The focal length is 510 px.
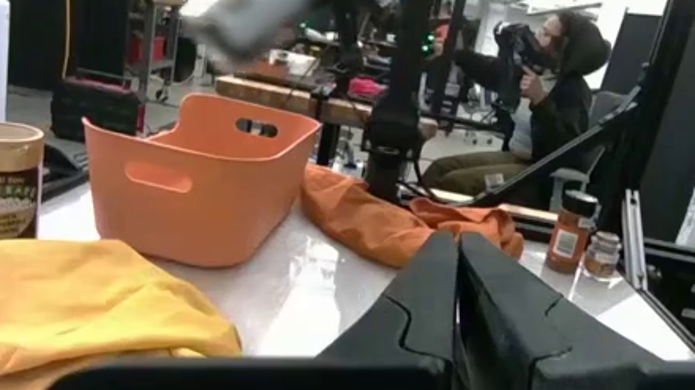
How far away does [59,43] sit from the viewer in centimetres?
390.9

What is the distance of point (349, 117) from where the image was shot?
1835mm

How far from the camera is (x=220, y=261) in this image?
51.6 cm

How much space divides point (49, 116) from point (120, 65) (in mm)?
595

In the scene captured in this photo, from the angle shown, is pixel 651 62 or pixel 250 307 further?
pixel 651 62

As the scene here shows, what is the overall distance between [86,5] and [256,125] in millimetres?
3744

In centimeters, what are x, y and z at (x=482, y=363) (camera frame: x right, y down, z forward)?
(2.2, 2.7, 8.1)

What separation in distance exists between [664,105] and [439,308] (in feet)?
2.550

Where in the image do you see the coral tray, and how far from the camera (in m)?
(204, 180), 0.468 m

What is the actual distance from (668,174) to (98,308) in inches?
128.44

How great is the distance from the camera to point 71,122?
369.8 centimetres

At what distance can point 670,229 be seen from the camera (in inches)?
115.03

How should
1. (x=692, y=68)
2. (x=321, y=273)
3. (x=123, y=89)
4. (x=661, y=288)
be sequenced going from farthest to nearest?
(x=123, y=89), (x=692, y=68), (x=661, y=288), (x=321, y=273)

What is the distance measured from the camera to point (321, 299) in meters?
0.504

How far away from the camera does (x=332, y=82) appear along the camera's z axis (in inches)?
79.17

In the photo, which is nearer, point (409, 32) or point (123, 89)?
point (409, 32)

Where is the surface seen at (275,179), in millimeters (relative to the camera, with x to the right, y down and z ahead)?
(-71, -17, 533)

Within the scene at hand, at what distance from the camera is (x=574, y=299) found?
597 millimetres
